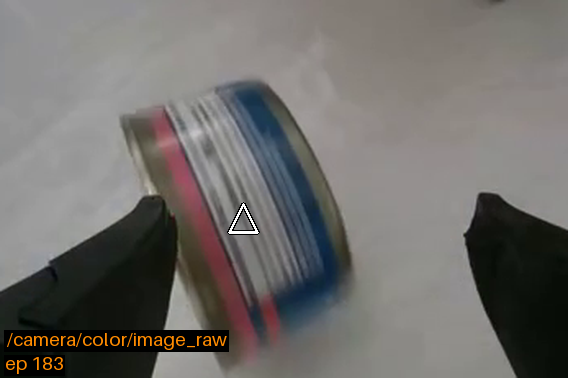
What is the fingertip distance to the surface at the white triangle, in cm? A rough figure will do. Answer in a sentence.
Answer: The Euclidean distance from the gripper fingertips to the surface at the white triangle is 3 cm.
